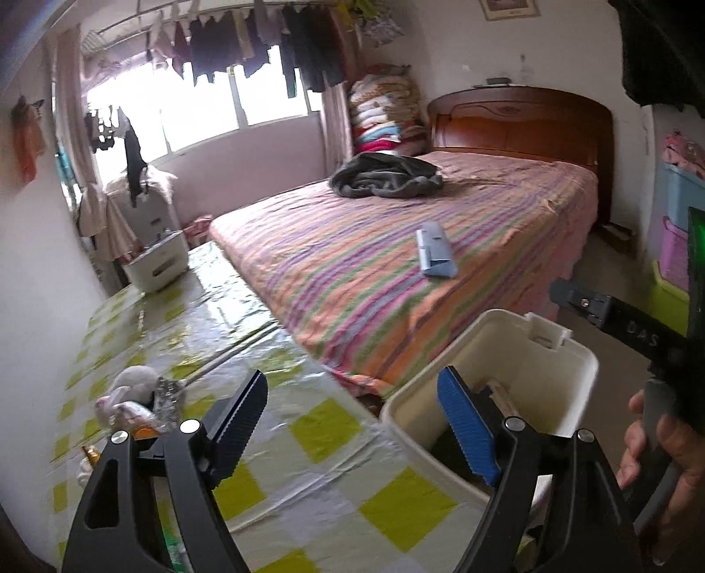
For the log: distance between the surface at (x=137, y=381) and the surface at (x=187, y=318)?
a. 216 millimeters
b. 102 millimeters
a
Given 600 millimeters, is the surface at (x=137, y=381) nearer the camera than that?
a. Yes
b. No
a
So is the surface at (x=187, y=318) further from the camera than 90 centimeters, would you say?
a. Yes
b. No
b
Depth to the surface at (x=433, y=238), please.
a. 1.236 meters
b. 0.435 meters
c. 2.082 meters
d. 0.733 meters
b
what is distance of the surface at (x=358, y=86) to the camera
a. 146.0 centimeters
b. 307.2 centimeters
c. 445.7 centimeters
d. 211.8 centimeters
d
